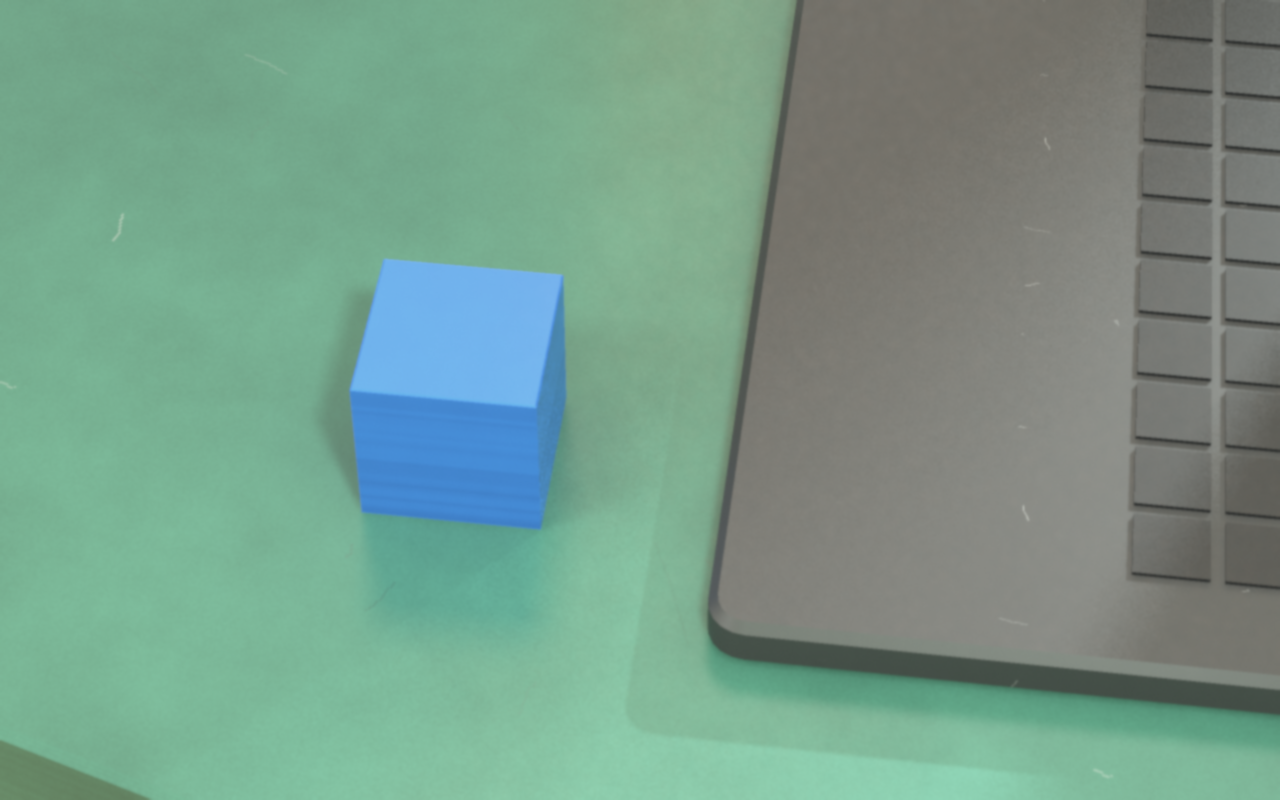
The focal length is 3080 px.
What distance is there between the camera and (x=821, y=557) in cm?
63.4

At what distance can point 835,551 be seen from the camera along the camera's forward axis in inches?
25.00

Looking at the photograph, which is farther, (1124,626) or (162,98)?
(162,98)

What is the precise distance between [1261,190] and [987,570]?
134 millimetres

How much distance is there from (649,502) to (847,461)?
0.044 metres

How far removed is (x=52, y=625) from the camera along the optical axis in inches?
25.07

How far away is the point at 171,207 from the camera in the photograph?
0.722 metres

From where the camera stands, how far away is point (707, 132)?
74.1cm

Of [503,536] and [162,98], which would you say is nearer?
[503,536]

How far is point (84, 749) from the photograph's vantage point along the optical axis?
0.615 meters

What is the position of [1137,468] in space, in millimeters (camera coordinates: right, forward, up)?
(105, 649, -14)

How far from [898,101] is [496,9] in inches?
4.30

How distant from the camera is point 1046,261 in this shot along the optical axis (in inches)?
27.30

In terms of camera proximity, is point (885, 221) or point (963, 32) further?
point (963, 32)

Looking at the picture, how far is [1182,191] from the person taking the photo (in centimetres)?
70.8

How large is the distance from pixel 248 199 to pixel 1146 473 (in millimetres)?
222

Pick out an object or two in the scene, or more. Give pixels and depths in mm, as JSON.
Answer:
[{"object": "cube", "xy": [460, 393], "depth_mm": 629}]

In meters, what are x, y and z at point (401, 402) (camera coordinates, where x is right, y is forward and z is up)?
(-0.049, 0.630, -0.001)
